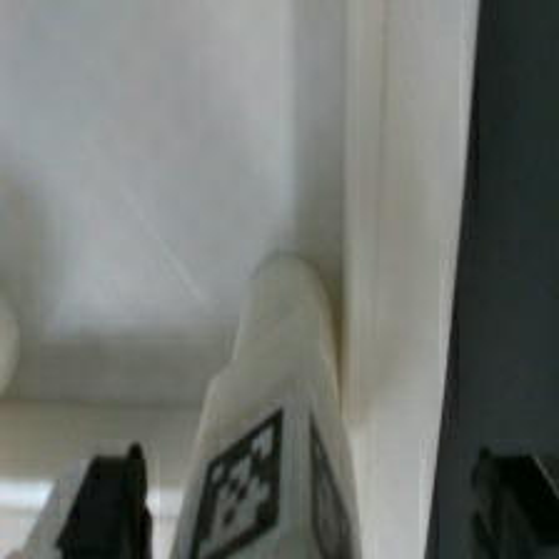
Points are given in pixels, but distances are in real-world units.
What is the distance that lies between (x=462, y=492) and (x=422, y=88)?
10.3 cm

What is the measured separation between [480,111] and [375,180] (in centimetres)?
4.7

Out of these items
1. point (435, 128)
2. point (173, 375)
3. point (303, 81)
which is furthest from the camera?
point (173, 375)

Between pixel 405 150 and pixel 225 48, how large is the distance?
0.180 feet

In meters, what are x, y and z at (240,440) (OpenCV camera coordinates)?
(-0.009, 0.021, 0.087)

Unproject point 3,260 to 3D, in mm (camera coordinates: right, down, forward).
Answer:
(-96, -3, 136)

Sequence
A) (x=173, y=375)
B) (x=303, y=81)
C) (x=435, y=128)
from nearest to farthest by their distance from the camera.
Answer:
1. (x=435, y=128)
2. (x=303, y=81)
3. (x=173, y=375)

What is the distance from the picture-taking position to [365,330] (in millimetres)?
109

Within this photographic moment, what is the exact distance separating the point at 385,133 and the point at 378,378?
39mm

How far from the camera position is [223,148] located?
4.86 inches

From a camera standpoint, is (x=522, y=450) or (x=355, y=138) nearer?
(x=355, y=138)

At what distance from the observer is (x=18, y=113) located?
4.87 inches

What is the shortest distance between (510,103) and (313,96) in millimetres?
60

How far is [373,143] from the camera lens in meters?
0.096

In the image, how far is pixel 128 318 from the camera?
0.139m

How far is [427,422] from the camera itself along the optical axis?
115 millimetres

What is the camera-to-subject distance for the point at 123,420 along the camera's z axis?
14.1 cm

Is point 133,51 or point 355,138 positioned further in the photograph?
point 133,51

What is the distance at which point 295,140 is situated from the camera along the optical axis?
0.400 feet

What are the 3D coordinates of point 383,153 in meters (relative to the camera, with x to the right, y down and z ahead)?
(0.024, -0.017, 0.097)

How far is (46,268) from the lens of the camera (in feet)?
0.446

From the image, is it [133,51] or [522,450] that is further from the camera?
[522,450]
